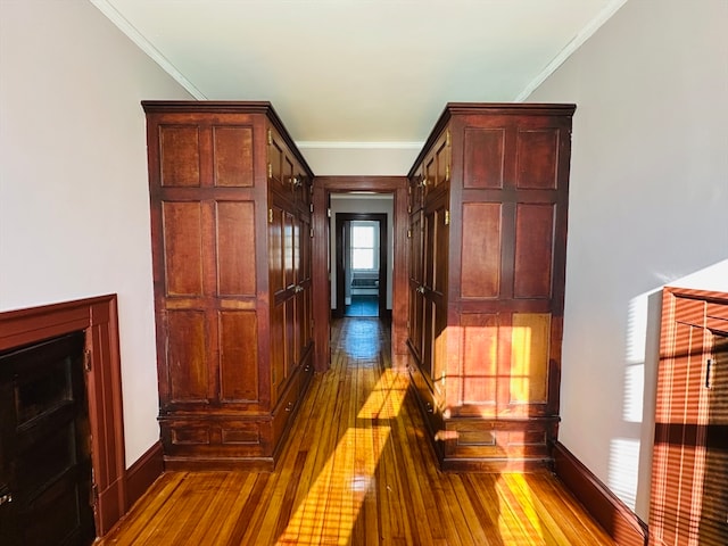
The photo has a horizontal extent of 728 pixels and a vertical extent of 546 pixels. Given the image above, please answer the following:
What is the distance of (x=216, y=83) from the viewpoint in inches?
99.7

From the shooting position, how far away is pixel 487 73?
240 centimetres

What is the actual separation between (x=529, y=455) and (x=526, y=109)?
2.19 meters

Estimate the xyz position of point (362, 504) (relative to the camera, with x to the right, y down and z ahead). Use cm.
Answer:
(-1, 131, 191)

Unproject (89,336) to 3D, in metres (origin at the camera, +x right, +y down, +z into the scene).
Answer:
(-1.35, 0.31, 1.67)

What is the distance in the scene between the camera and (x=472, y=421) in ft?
7.16

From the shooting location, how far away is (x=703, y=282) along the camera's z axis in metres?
1.28

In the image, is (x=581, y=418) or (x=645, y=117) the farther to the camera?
(x=581, y=418)

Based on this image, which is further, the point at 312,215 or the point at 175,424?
the point at 312,215

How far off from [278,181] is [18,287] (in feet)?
4.80

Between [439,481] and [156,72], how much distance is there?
3156 mm

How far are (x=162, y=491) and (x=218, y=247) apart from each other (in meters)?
1.50

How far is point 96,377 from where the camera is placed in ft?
5.61

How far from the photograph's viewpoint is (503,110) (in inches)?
80.4

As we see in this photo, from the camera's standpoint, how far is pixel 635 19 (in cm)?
159

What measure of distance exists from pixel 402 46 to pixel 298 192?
5.00ft

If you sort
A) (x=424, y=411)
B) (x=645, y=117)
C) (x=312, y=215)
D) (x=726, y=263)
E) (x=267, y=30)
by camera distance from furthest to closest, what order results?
(x=312, y=215) > (x=424, y=411) > (x=267, y=30) > (x=645, y=117) > (x=726, y=263)

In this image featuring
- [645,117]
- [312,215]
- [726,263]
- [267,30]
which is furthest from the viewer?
[312,215]

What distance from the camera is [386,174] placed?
3908 mm

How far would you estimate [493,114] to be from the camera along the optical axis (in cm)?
205

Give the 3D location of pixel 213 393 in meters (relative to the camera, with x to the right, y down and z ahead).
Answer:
(-0.97, 0.77, 2.18)

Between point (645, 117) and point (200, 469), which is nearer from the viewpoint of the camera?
point (645, 117)

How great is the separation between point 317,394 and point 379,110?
2754 mm
